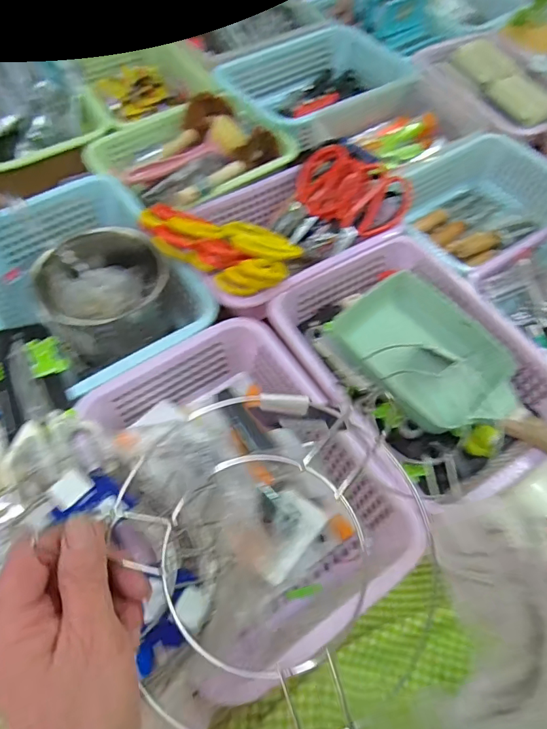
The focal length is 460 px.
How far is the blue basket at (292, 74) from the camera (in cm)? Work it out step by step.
Endpoints: (214, 69), (414, 83)
True size ~ 39.1 cm
Apparent size = sqrt((414 - 214)**2 + (83 - 69)**2) = 200 px
Distance = focal length * true size / apparent size = 460 * 39.1 / 200 = 89.9 cm
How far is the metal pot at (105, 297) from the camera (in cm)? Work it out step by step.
Endpoints: (44, 322), (167, 260)
True size ~ 18.0 cm
Apparent size = sqrt((167 - 44)**2 + (322 - 260)**2) = 138 px
Distance = focal length * true size / apparent size = 460 * 18.0 / 138 = 60.0 cm
